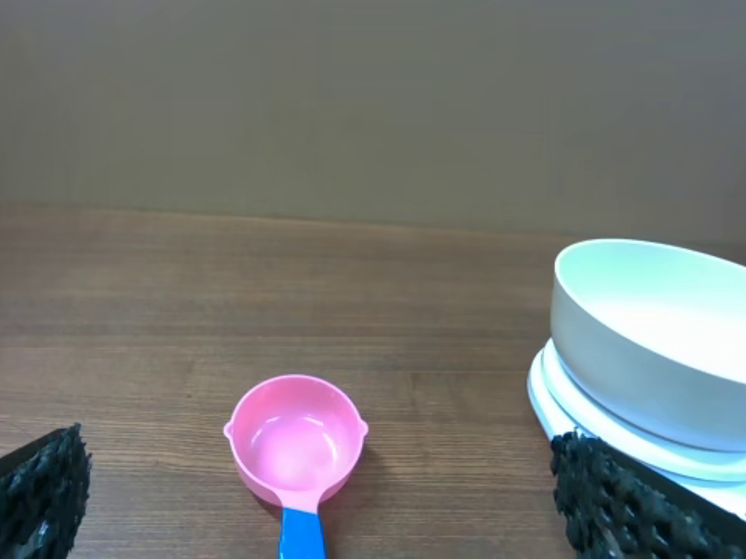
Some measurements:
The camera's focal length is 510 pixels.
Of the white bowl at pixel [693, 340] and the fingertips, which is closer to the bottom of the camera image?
The fingertips are nearer the bottom of the camera image than the white bowl at pixel [693, 340].
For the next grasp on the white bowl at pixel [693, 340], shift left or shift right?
Right, that's it.
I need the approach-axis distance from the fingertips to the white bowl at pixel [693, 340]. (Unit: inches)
About 9.3 in, forward only.
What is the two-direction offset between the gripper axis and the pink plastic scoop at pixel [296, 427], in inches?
Move the gripper 0.9 in to the left and 6.1 in down.
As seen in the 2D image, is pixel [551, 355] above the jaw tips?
Yes.
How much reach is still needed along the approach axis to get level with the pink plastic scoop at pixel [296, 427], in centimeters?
Estimated 17.8 cm.
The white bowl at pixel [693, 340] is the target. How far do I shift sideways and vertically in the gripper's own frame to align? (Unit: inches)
To center the white bowl at pixel [693, 340] on the tool axis, the gripper moves 10.3 in to the right and 5.0 in down.
